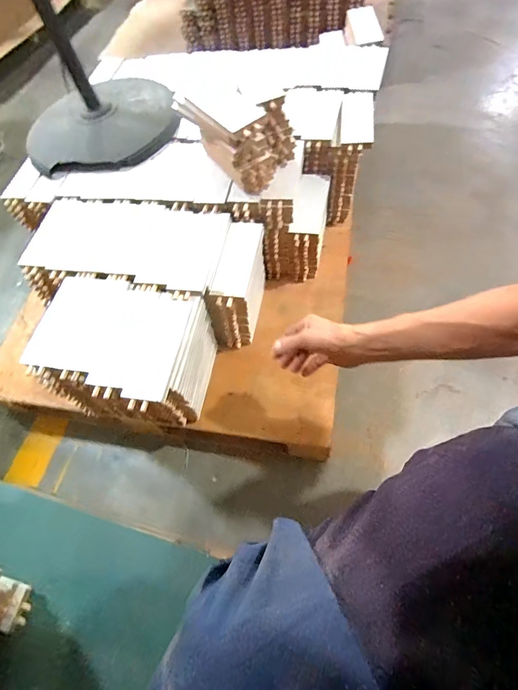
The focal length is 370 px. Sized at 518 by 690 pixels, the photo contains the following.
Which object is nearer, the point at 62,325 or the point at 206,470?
the point at 62,325

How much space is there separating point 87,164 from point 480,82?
1451 millimetres

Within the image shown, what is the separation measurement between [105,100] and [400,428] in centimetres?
102.0

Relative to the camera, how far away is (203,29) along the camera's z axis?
1386 millimetres

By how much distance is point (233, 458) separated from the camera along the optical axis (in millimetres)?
846

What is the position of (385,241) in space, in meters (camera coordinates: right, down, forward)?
(0.374, -0.306, 1.103)

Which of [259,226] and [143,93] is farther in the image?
[143,93]

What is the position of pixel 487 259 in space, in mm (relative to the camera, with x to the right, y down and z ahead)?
(645, -242, 1052)

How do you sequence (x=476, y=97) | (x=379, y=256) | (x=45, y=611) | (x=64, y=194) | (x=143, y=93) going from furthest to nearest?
(x=476, y=97)
(x=379, y=256)
(x=143, y=93)
(x=64, y=194)
(x=45, y=611)

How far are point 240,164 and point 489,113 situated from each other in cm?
121.1

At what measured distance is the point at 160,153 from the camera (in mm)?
832

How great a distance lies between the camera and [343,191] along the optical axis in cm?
90.6

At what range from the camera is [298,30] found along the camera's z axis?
136.2 centimetres

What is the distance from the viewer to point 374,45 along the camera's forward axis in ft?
3.089

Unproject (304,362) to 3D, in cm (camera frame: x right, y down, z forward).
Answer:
(7.2, 2.8, 58.4)

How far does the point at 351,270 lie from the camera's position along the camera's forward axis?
1.029 meters

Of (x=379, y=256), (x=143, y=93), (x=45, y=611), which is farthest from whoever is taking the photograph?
(x=379, y=256)

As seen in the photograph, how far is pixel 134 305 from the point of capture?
0.647 m

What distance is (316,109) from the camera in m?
0.922

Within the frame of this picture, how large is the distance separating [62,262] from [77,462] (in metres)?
0.476

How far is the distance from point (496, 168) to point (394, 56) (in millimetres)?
654

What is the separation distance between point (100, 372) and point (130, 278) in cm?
18.7

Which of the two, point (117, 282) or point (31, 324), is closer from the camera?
point (117, 282)
